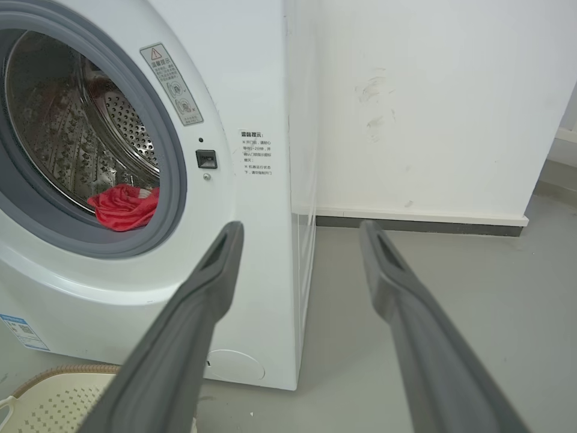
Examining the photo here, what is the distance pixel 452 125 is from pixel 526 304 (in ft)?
1.678

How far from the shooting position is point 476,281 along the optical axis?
80.5cm

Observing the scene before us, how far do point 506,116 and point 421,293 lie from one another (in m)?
0.947

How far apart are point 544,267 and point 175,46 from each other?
107.1 centimetres

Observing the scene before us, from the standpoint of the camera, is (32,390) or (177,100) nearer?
(177,100)

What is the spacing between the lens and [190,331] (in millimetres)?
72

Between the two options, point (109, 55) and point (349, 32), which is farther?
point (349, 32)

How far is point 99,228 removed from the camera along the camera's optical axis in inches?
19.86

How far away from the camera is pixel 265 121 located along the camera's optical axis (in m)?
0.290

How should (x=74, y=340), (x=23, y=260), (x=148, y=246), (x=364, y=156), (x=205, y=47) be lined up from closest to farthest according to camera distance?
1. (x=205, y=47)
2. (x=148, y=246)
3. (x=23, y=260)
4. (x=74, y=340)
5. (x=364, y=156)

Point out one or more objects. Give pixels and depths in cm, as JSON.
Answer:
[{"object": "basket", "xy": [53, 399], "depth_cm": 48.9}, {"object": "clothes", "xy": [125, 208], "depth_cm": 51.8}]

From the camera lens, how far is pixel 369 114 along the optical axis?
0.835 meters

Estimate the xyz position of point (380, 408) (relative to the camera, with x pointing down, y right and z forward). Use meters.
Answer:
(0.364, 0.173, 0.553)

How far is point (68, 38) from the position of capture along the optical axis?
291 millimetres

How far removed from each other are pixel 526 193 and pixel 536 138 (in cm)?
17.4

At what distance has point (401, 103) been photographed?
80.5 centimetres

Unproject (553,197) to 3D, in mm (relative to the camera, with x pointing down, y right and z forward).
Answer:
(-78, 1095, 1166)

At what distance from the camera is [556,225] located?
1.001 meters
